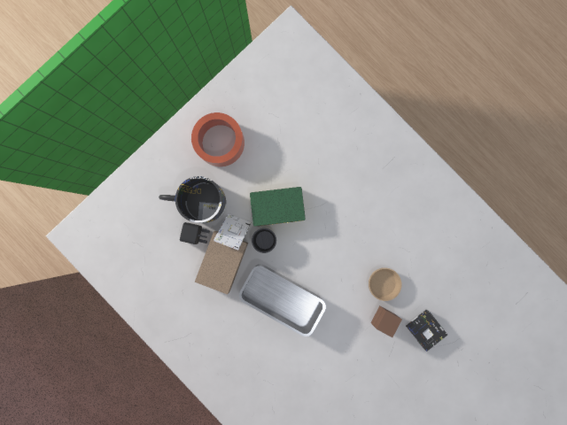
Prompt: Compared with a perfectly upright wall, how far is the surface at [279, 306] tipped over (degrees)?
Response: 90°

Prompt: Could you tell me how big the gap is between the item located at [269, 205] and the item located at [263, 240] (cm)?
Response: 0.6 cm

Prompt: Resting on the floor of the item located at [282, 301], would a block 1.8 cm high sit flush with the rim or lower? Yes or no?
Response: yes

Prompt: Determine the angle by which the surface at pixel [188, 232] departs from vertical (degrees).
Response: 90°

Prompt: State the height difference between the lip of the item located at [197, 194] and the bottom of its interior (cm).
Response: 7.0 cm

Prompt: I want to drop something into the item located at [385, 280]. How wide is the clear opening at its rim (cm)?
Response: 6.3 cm

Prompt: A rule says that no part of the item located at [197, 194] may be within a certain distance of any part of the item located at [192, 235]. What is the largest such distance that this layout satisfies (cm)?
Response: 0.6 cm

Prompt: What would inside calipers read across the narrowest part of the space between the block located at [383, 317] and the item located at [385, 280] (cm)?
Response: 1.3 cm

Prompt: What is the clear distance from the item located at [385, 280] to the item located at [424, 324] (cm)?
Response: 6.4 cm

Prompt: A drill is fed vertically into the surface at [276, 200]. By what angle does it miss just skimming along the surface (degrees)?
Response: 90°

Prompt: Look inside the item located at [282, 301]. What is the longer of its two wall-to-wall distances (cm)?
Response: 15.6 cm

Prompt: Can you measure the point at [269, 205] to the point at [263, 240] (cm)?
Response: 8.1 cm

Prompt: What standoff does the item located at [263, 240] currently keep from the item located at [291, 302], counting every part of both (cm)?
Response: 2.6 cm

